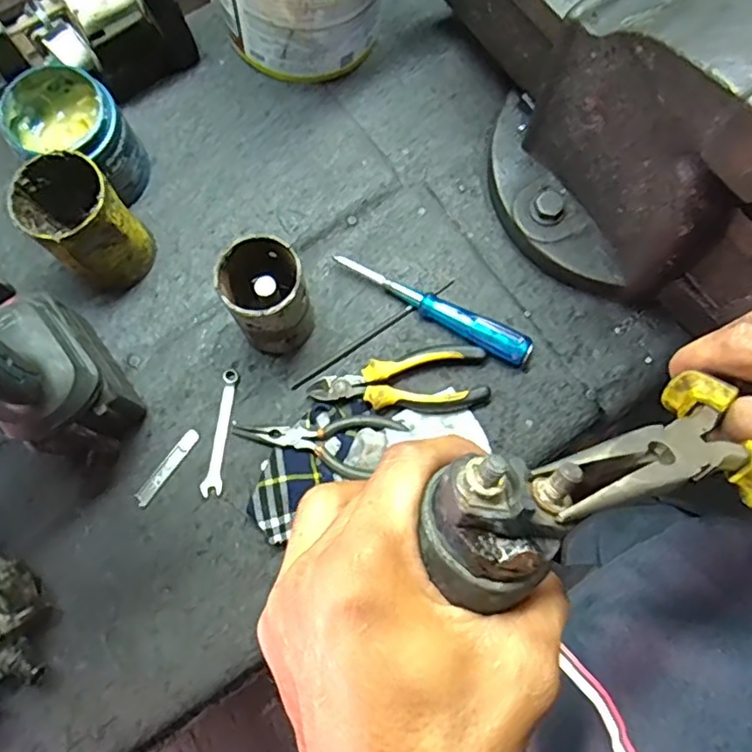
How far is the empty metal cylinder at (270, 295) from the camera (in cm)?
50.9
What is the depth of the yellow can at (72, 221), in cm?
52.7
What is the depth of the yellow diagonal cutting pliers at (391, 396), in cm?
54.0
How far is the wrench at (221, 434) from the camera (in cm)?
54.2
